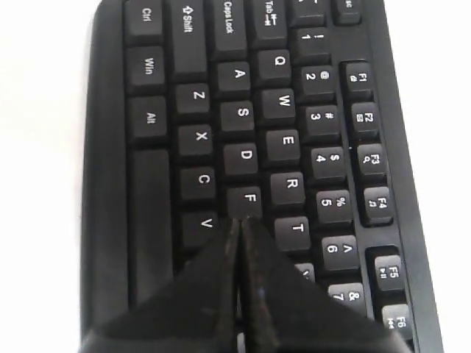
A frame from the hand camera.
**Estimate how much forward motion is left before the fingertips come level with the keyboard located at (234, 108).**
59 millimeters or so.

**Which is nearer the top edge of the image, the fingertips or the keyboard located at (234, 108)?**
The keyboard located at (234, 108) is nearer the top of the image than the fingertips.

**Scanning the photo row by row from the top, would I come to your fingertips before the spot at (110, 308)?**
Yes.

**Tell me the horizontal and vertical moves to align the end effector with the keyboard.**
It needs 1 millimeter left and 40 millimeters up.

